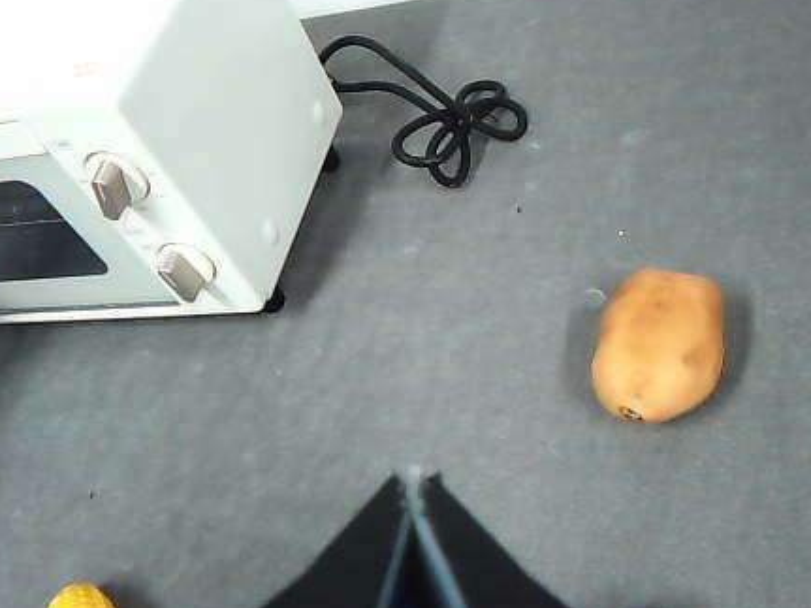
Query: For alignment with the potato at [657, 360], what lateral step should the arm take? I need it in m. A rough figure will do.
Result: 0.12 m right
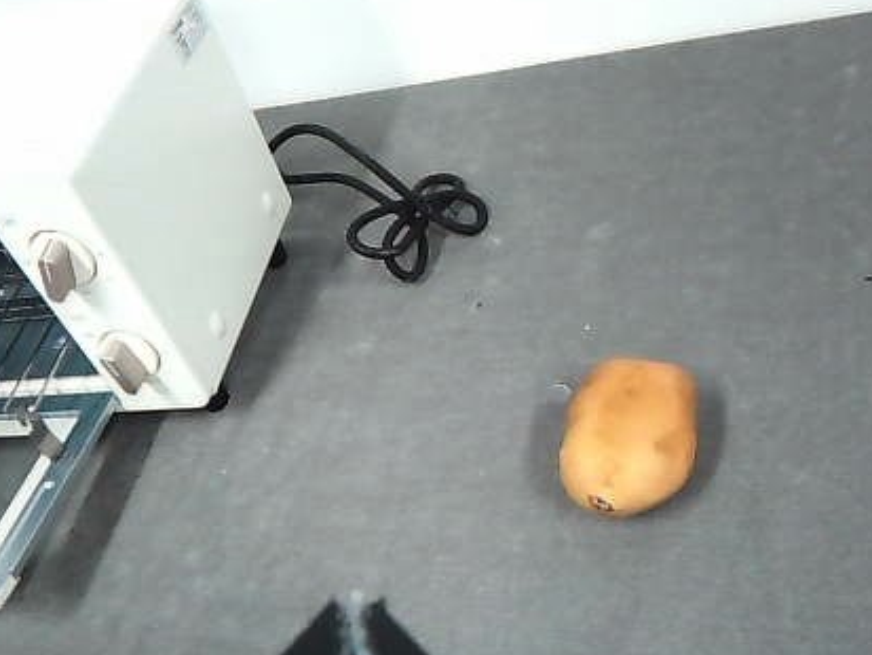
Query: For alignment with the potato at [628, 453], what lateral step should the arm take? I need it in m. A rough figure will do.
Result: 0.13 m right
